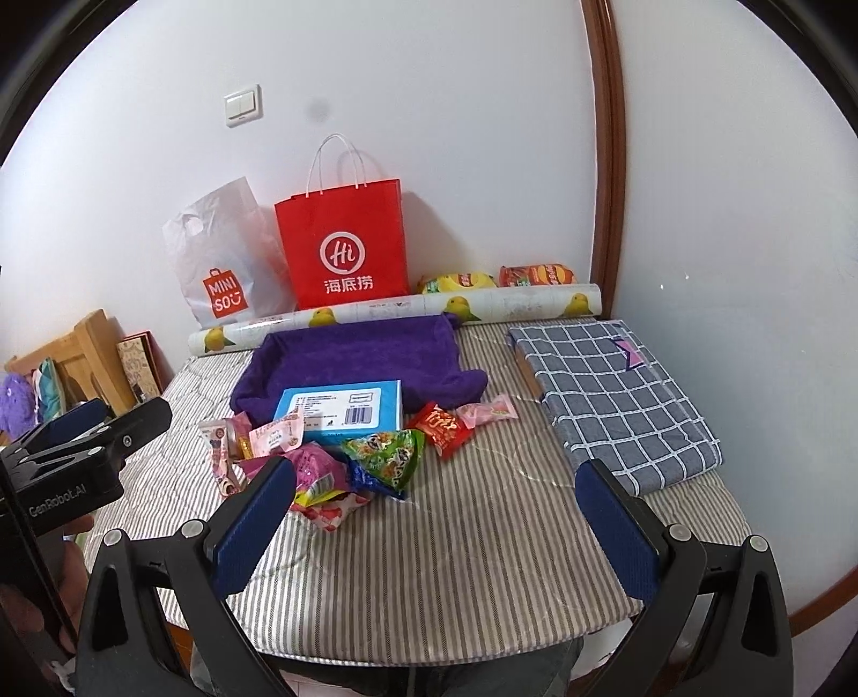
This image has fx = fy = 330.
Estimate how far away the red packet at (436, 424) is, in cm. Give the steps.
Physical size ≈ 7.0 cm
Opposite edges: (421, 409), (460, 447)
Size in pixels = √((460 − 421)² + (447 − 409)²) = 54 px
Distance = focal length × physical size ÷ size in pixels = 330 × 7.0 ÷ 54 = 42.8 cm
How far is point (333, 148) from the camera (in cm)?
55.5
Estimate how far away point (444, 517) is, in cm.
31.6
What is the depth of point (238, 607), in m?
0.22
